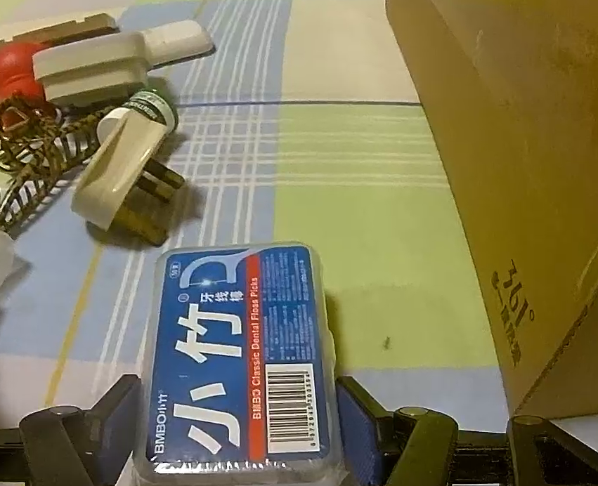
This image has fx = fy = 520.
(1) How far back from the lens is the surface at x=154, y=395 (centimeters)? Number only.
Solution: 12.2
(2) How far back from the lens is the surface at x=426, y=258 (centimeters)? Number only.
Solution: 21.5
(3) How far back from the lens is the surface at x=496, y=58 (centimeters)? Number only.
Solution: 16.5
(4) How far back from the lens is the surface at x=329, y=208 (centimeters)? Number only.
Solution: 23.6
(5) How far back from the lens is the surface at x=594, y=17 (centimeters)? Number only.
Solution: 9.7
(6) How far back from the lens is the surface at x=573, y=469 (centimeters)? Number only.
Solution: 7.5
